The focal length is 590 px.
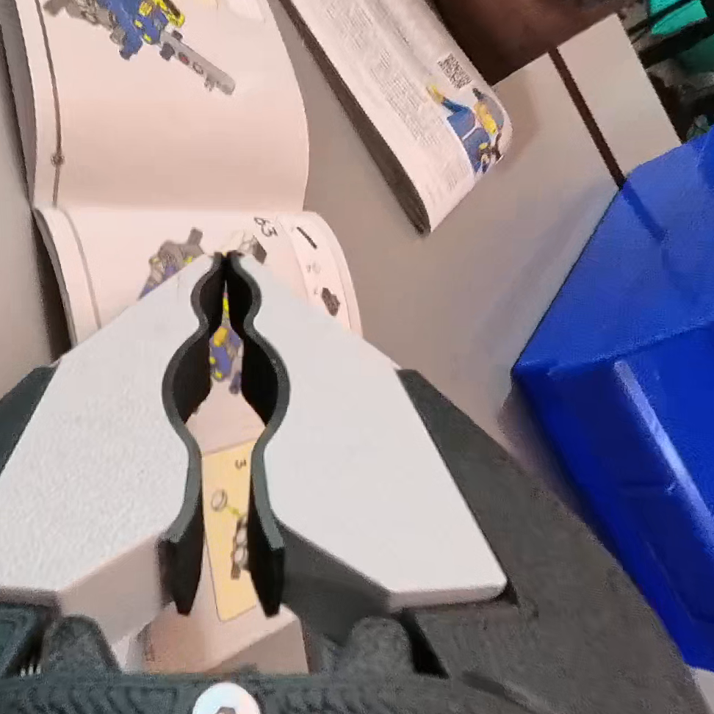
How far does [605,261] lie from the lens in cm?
35.7

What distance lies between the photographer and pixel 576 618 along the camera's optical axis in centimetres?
7.0

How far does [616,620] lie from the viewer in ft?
0.233

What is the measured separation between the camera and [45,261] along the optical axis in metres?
0.146

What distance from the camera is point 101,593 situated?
2.50 inches

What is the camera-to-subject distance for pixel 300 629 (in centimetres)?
19.0

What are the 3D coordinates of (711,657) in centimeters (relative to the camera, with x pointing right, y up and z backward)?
(15.9, -14.0, -34.1)

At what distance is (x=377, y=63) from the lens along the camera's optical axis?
26.9cm

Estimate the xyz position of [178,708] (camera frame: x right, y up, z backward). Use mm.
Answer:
(-16, -30, -51)

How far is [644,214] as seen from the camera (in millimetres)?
385

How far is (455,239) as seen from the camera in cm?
29.8
